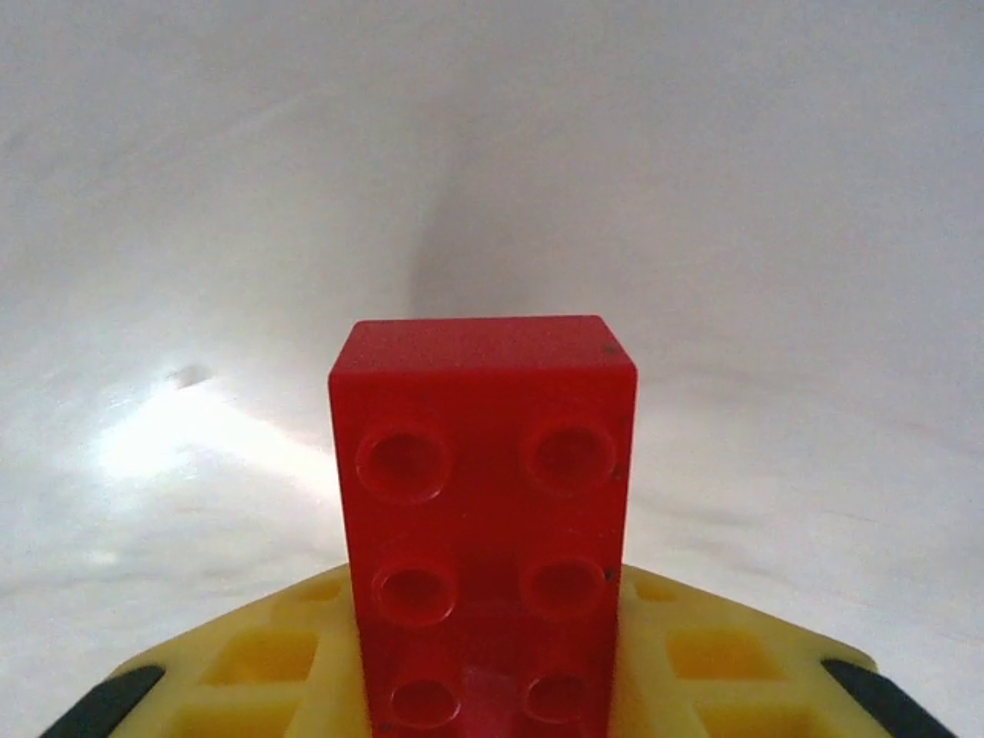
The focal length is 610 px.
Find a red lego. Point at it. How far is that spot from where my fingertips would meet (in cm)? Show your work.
Where the fingertips would meet: at (488, 599), depth ~ 9.3 cm
Red lego: at (483, 429), depth ~ 6.3 cm
Ahead = object depth - fingertip depth = 6.3 - 9.3 = -3.0 cm
Right of the fingertips ~ -0.1 cm
Down from the fingertips ~ -2.9 cm
Distance = sqrt(ahead**2 + right**2 + down**2) = sqrt((-3.0)**2 + (-0.1)**2 + (-2.9)**2) = 4.2 cm
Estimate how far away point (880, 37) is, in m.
0.123
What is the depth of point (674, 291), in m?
0.133
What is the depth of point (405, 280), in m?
0.124
